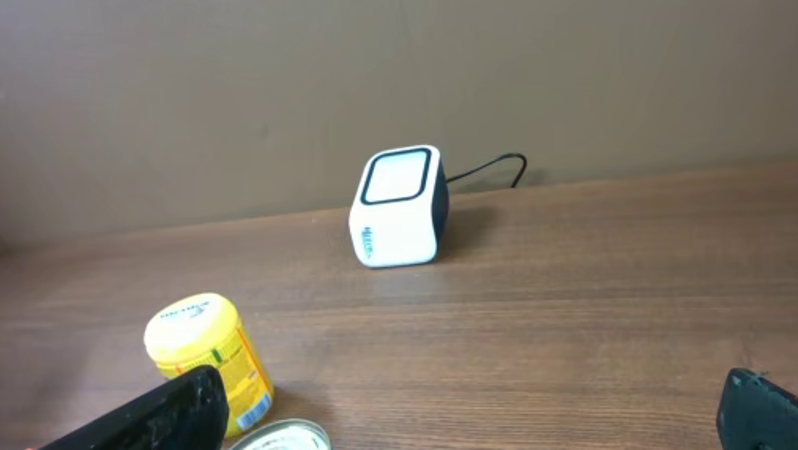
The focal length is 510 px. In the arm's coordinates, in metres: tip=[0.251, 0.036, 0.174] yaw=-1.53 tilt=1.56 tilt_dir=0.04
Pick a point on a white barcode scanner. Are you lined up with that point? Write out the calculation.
White barcode scanner: at (401, 207)
Going straight down, the gripper lands: below the picture
Gap right in the picture ~ -0.104 m
Gap up in the picture ~ 0.392 m
Picture right, in the arm's axes = (cos(yaw), sin(yaw)) = (cos(-1.53), sin(-1.53)) = (0.041, -0.999)
Picture up, in the arm's axes = (-sin(yaw), cos(yaw)) = (0.999, 0.041)
Move = gap right * picture right + gap up * picture up = -0.104 * (0.041, -0.999) + 0.392 * (0.999, 0.041) = (0.387, 0.120) m
New position = tip + move = (0.251, 0.036) + (0.387, 0.120) = (0.638, 0.156) m
Length of the move = sqrt(0.387**2 + 0.120**2) = 0.405 m
Lined up (within 0.02 m)? 0.405 >= 0.02, so no
